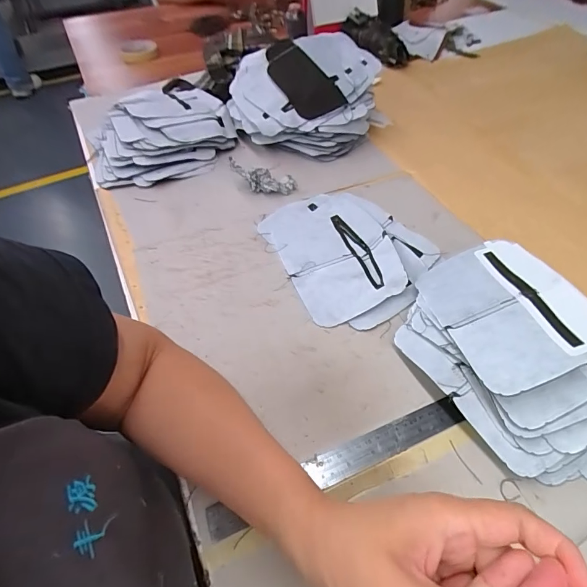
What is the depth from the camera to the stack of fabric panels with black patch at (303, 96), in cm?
70.3
